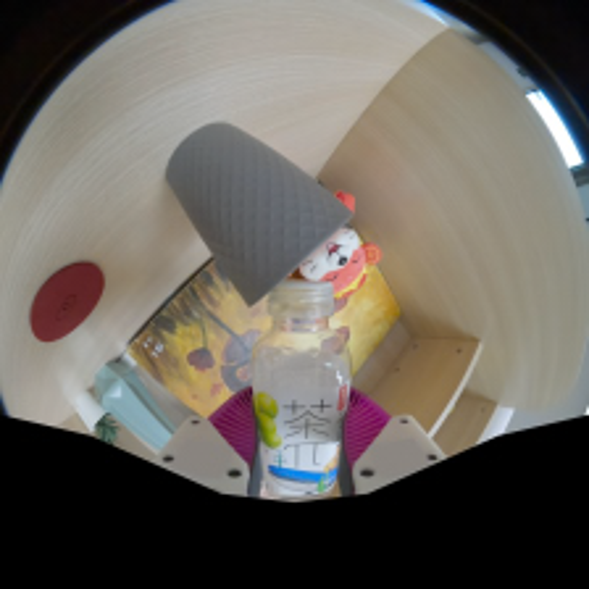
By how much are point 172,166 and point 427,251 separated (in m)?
0.41

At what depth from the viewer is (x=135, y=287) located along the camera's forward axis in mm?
214

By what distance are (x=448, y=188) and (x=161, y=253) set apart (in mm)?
379

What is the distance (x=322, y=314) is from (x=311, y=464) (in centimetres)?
8.8

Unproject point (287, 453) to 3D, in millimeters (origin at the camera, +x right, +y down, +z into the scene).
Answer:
(-4, 90, 107)

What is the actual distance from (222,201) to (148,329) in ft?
1.07

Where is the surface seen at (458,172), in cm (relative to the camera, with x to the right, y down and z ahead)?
(22.0, -16.3, 21.4)

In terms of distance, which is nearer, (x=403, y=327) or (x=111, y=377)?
(x=111, y=377)

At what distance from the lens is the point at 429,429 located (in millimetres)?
319

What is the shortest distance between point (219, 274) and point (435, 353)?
52.2 cm

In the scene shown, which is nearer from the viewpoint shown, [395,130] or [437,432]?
[395,130]

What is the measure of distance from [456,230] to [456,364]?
0.30m

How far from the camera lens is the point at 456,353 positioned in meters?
0.42

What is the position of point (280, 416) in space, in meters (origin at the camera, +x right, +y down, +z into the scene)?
(-0.008, 0.064, 0.107)

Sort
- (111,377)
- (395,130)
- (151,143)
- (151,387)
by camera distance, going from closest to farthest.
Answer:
(151,143) → (395,130) → (111,377) → (151,387)

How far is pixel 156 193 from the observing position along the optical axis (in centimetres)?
12.7

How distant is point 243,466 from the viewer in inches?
2.59

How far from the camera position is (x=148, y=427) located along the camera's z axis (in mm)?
278

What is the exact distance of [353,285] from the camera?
1.268ft

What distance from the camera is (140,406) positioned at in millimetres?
284

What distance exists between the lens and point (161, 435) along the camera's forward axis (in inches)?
11.22

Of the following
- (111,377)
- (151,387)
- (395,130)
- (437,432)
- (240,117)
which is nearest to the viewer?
(240,117)
